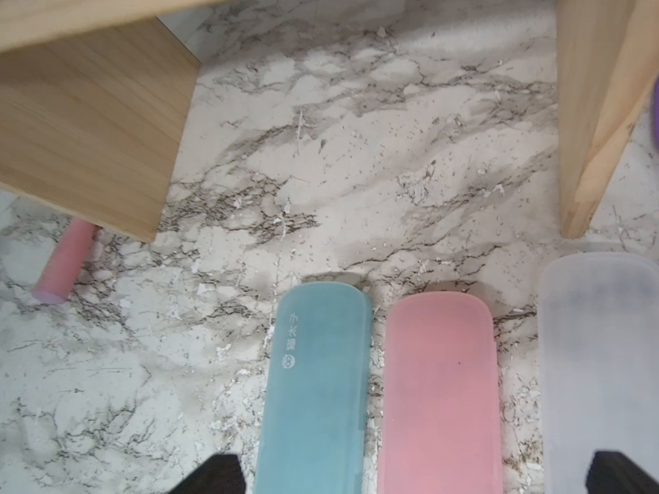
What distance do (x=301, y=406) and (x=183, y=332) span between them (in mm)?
143

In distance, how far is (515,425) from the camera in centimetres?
21.7

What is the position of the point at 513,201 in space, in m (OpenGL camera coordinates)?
(0.137, 0.032, -0.259)

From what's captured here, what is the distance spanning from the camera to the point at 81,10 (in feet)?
0.467

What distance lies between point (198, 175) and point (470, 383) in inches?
12.73

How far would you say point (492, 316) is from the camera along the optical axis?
24.3 centimetres

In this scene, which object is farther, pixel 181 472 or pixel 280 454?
pixel 181 472

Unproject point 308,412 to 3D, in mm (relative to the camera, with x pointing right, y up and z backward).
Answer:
(-13, -109, -267)

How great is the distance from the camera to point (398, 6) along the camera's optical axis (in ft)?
1.200

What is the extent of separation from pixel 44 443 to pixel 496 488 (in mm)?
401

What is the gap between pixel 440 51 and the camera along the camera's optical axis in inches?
12.95

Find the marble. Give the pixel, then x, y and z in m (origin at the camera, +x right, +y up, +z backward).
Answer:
(387,165), at (0.052, 0.064, -0.317)

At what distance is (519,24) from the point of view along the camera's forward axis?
0.301 m

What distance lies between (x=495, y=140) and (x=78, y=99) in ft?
1.102

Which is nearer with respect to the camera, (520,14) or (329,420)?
(329,420)

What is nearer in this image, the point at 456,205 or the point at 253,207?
the point at 456,205

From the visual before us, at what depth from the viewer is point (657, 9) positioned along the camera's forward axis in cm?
8.7

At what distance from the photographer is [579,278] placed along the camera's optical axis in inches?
8.24
